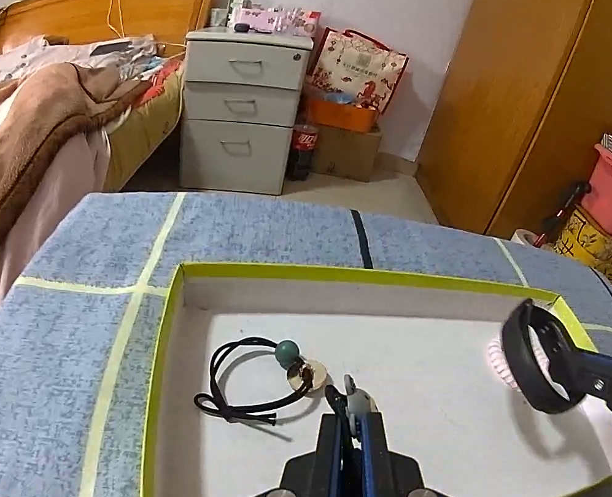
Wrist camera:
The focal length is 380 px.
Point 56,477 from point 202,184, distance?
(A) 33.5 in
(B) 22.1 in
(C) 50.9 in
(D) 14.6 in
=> C
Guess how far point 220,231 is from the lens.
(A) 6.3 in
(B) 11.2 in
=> B
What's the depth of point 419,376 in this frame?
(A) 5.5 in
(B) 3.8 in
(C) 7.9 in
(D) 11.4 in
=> C
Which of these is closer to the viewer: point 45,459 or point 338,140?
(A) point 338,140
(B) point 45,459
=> B
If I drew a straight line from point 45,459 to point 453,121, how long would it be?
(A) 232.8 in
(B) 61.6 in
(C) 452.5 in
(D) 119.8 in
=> B
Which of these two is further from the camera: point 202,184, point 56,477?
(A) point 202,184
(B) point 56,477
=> A
